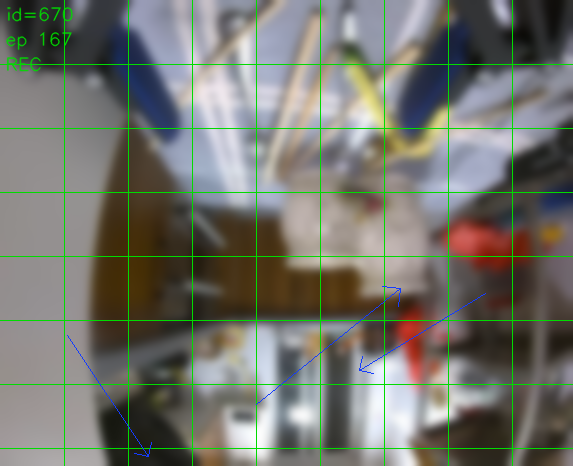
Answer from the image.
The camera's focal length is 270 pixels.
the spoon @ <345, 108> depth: 18.5 cm
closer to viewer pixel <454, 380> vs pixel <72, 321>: pixel <72, 321>
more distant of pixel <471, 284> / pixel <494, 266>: pixel <471, 284>
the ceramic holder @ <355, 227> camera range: 27.1 cm
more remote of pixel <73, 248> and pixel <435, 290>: pixel <435, 290>
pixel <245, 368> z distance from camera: 204.0 cm
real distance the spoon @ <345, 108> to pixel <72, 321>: 29.9 cm
